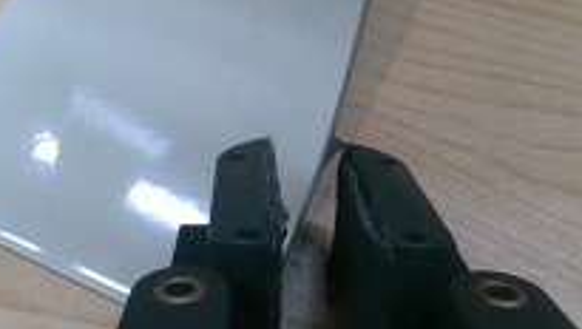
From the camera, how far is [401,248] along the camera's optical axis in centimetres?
7.2

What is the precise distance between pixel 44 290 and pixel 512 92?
10.4 cm

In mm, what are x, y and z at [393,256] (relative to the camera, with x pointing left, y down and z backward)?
(-12, 11, -72)

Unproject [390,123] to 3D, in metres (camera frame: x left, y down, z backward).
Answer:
(-0.020, -0.009, -0.130)

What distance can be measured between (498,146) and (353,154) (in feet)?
0.15

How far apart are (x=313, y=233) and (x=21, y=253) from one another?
5.4cm

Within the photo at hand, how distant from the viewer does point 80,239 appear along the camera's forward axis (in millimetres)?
112

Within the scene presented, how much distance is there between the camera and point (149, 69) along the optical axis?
0.440ft

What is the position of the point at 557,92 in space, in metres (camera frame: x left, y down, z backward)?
(-0.058, -0.016, -0.138)

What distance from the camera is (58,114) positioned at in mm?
126

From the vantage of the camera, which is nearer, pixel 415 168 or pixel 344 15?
pixel 415 168

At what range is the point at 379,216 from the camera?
0.260 feet

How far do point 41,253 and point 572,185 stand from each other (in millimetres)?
103

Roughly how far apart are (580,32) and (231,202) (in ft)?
0.35

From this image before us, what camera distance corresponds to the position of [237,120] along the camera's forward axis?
12.8 cm

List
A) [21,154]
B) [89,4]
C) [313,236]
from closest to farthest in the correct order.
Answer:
[313,236]
[21,154]
[89,4]

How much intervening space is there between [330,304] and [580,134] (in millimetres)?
67

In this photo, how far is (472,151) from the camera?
0.13 meters

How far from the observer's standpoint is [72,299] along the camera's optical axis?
106 millimetres

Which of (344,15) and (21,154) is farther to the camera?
(344,15)

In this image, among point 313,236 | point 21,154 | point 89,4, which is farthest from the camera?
point 89,4

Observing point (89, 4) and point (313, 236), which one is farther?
point (89, 4)

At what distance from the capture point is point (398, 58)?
140 millimetres
